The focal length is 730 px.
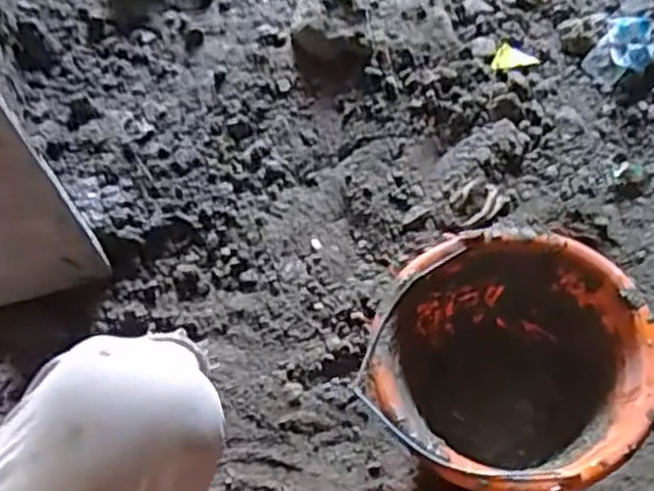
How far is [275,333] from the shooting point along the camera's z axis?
0.810m

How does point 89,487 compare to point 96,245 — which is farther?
point 96,245

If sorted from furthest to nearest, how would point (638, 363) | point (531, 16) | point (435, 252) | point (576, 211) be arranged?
point (531, 16) → point (576, 211) → point (435, 252) → point (638, 363)

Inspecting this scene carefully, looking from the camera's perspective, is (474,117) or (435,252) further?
(474,117)

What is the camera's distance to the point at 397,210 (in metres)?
0.880

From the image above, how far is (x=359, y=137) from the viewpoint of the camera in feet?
3.008

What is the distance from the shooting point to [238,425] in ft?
2.508

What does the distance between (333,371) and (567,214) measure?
0.352 meters

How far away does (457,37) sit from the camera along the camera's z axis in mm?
973

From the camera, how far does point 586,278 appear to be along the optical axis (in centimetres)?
69.2

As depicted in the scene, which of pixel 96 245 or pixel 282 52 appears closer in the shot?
pixel 96 245

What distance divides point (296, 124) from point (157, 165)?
17.3cm

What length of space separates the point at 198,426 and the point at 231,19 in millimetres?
662

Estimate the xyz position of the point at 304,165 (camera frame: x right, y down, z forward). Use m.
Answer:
(-0.025, -0.094, 0.897)

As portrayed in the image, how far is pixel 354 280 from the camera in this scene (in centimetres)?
83.9

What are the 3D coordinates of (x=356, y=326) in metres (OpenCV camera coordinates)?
(0.034, 0.092, 0.808)

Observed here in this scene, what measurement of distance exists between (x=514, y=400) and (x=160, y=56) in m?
0.607

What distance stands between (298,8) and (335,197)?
257mm

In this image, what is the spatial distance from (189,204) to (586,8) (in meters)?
0.604

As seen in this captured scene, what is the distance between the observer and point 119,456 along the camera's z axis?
1.352 feet

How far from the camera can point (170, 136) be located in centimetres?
89.2

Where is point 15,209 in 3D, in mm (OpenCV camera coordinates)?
(-279, -30, 693)

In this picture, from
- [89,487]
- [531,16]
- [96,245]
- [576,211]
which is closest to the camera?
[89,487]
